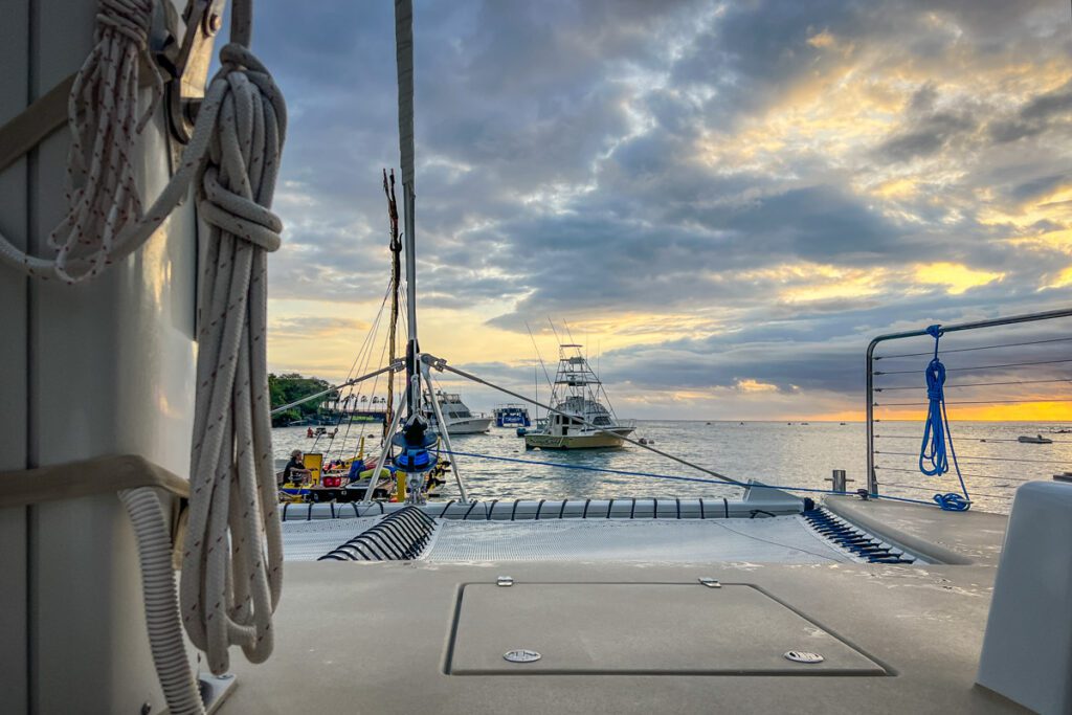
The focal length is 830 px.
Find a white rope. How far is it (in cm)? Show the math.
Position in the image: (236, 378)
Opposite edges: (223, 670), (240, 48)
Span in the image = √((240 - 223)² + (670 - 48)²) = 622 px
True span ≈ 75.5 cm
Depth = focal length · true span / span in the image = 830 · 75.5 / 622 = 100.7 cm
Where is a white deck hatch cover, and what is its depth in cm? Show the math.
Position in the image: (641, 632)
Opposite edges: (454, 623), (886, 671)
Span in the image = √((886 - 454)² + (671 - 623)²) = 435 px
True span ≈ 73.4 cm
Depth = focal length · true span / span in the image = 830 · 73.4 / 435 = 140.1 cm
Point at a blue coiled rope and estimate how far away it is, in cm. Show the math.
Position in the image: (939, 434)
Opposite edges: (929, 327), (947, 509)
Span in the image = √((947 - 929)² + (509 - 327)²) = 183 px
True span ≈ 61.4 cm
Depth = focal length · true span / span in the image = 830 · 61.4 / 183 = 278.5 cm
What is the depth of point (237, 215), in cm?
100.0
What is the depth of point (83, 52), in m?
1.008
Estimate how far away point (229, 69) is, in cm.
102.3
